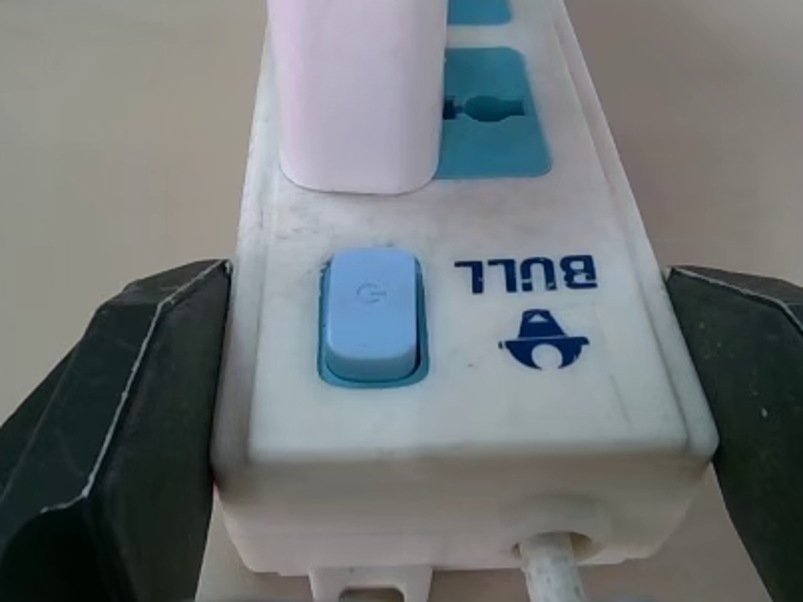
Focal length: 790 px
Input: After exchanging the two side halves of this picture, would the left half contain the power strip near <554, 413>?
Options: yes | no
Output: yes
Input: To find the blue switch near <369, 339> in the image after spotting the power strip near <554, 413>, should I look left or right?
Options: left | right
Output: left
